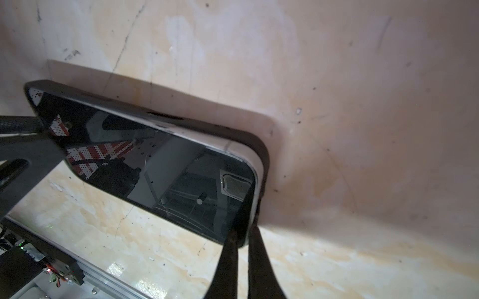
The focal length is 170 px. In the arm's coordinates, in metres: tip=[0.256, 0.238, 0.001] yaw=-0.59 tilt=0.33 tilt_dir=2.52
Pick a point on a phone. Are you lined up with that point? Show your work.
Phone: at (187, 168)
Going straight down, the gripper lands at: (246, 225)
Offset right in the picture ≈ -0.028 m
Offset up in the picture ≈ 0.040 m
Picture right, in the arm's axes = (cos(yaw), sin(yaw)) = (cos(-0.59), sin(-0.59)) = (0.831, -0.556)
Picture up, in the arm's axes = (-sin(yaw), cos(yaw)) = (0.556, 0.831)
Move = offset right × picture right + offset up × picture up = -0.028 × (0.831, -0.556) + 0.040 × (0.556, 0.831) = (-0.001, 0.049) m
Goal = tip + move = (0.256, 0.238) + (-0.001, 0.049) = (0.255, 0.287) m
Distance to move = √((-0.001)² + 0.049²) = 0.049 m
Lined up (within 0.02 m)? 0.049 ≥ 0.02, so no
